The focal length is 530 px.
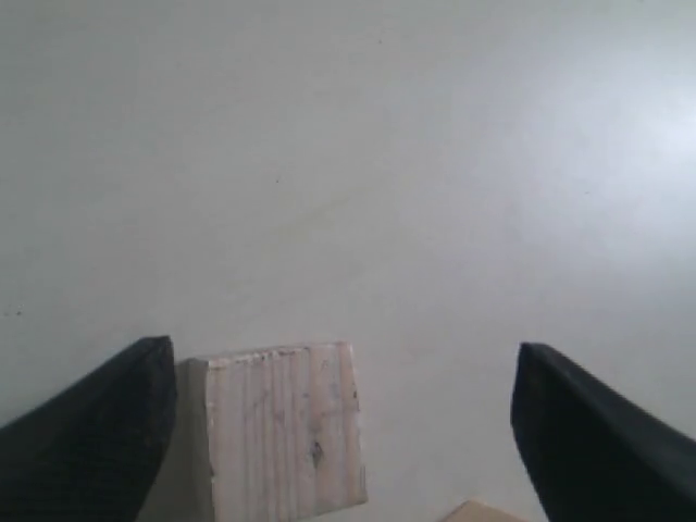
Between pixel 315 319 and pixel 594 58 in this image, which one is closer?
pixel 315 319

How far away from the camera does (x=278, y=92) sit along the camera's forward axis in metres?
0.25

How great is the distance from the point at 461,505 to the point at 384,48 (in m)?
0.22

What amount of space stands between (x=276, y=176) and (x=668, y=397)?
25.4 cm

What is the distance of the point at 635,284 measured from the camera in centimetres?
31.8

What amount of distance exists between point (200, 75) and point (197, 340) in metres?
0.11

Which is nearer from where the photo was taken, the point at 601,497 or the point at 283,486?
the point at 601,497

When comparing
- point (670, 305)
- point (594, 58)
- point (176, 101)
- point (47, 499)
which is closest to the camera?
point (47, 499)

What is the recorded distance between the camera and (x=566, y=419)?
0.10 m

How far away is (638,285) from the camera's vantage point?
0.32 metres

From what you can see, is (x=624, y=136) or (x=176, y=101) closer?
(x=176, y=101)

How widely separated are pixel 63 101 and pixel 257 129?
0.08 metres

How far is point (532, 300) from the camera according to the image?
28.4 centimetres

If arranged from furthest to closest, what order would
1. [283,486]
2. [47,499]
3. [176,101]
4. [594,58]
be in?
[594,58] > [176,101] > [283,486] > [47,499]

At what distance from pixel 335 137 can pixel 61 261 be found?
0.13m

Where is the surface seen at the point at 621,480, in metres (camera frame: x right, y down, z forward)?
(0.040, 0.036, 0.079)

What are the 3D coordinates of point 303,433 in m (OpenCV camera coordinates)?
(-0.013, 0.063, 0.171)

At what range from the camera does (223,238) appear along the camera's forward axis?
224 mm

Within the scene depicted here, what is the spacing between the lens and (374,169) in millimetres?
262

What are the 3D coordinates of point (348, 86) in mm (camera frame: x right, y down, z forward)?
(1, -75, 266)

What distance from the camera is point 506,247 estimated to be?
11.21 inches

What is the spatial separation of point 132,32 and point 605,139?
274 millimetres

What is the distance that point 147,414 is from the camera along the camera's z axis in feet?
0.34
